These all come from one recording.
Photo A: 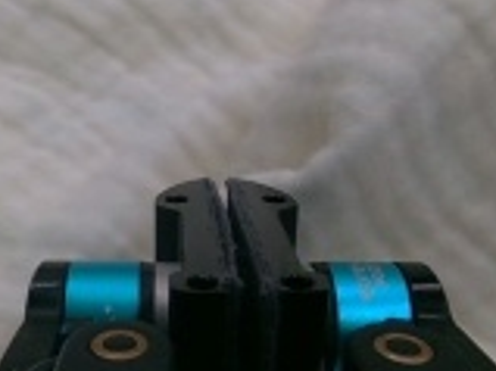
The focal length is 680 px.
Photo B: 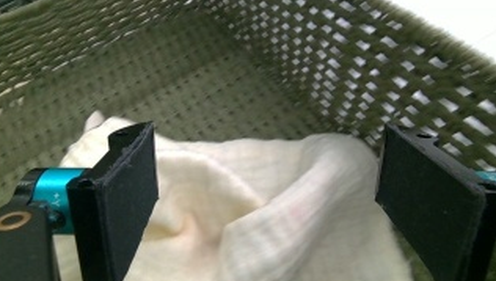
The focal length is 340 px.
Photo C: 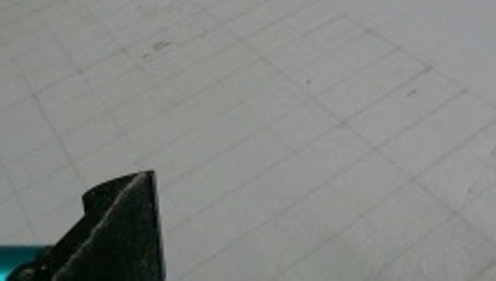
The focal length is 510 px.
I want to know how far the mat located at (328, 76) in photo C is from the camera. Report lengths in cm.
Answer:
Around 22.0 cm
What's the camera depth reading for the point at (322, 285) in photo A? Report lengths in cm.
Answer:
Around 7.8 cm
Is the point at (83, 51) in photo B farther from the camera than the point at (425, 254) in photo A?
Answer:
Yes
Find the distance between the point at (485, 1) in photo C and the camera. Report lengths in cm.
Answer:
Around 23.5 cm
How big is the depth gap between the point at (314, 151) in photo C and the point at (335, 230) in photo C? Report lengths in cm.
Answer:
Around 2.7 cm
